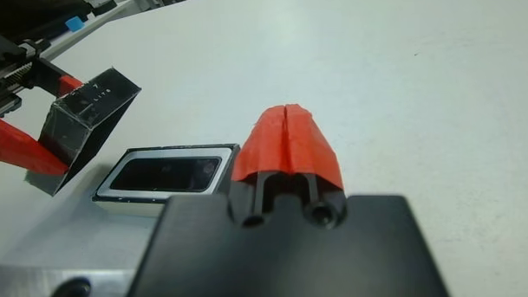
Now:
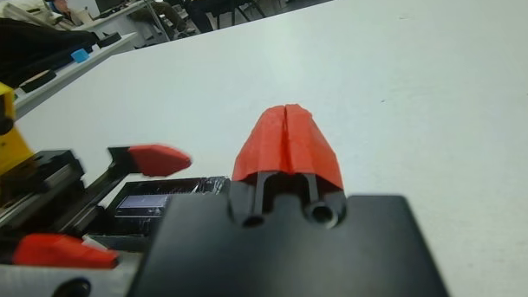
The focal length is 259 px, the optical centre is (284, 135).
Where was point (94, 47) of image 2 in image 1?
[90, 15]
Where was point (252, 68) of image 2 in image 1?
[255, 28]
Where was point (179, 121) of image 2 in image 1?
[177, 83]
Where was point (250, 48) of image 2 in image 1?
[252, 8]
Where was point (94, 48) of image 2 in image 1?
[90, 16]
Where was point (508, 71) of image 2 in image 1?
out of view
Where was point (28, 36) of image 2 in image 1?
[20, 4]
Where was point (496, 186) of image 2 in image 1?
out of view
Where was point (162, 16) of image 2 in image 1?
out of view
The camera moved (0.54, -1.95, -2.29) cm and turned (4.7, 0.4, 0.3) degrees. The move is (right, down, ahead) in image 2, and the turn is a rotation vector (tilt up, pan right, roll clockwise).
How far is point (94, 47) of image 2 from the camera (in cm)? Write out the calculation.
In image 1: (90, 15)
Lens distortion: small
With the camera's turn undone = (90, 15) rotated by (-4.7, -0.4, -0.3) degrees = (93, 40)
Parallax in y = 40 − 47 = -7 px, too small to triangulate
Depth ≈ 109.4 cm
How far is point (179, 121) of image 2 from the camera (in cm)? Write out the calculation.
In image 1: (177, 83)
Lens distortion: small
With the camera's turn undone = (177, 83) rotated by (-4.7, -0.4, -0.3) degrees = (176, 105)
Parallax in y = 105 − 121 = -16 px
Pixels from centre = 105 − 135 = -30 px
Depth = (focal length × move down − pixels from centre × move ahead) ÷ parallax = (259 × (-1.95) − (-30) × (-2.29)) ÷ (-16) = (-505.05 − 68.7) ÷ (-16) = -573.75 ÷ (-16) = 35.9 cm
